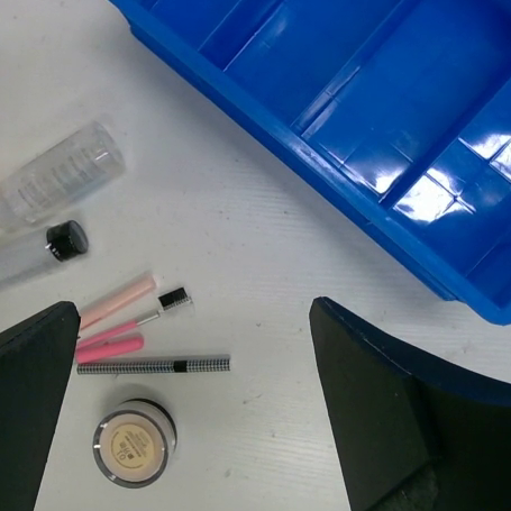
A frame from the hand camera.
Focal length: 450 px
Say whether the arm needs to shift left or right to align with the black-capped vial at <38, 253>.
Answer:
Left
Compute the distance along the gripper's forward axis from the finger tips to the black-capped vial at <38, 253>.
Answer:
~14.1 cm
